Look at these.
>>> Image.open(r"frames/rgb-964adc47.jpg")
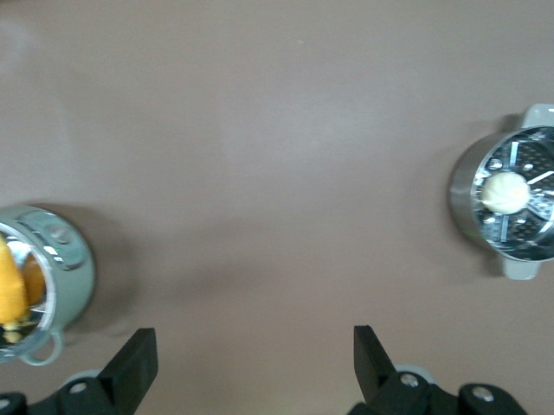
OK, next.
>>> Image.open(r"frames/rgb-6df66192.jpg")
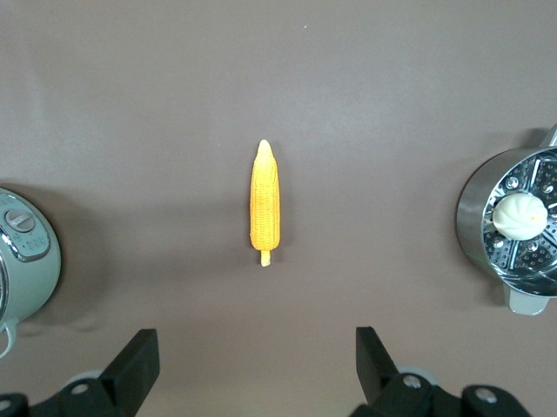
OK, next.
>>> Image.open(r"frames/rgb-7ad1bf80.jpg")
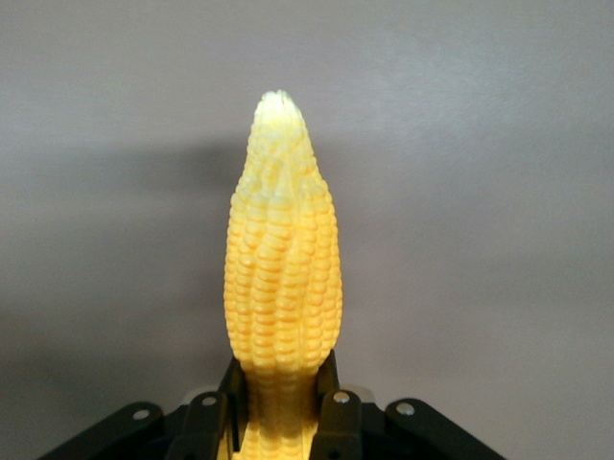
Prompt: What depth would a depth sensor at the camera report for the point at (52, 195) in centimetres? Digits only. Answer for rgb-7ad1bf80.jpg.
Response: 25.6

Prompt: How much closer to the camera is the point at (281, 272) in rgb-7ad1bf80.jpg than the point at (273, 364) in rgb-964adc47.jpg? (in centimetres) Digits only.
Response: 55.2

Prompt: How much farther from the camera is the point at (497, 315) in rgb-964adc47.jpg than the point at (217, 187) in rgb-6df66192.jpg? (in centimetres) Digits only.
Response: 9.5

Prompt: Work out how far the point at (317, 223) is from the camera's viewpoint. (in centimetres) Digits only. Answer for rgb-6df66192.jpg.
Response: 58.4

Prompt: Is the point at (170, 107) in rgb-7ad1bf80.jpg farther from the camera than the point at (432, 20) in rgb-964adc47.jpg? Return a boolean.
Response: False

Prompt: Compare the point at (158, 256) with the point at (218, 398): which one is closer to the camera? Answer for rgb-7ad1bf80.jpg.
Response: point at (218, 398)

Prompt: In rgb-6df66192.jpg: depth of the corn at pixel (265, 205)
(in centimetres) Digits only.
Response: 53.7

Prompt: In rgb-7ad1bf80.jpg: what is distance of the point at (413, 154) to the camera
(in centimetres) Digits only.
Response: 23.5

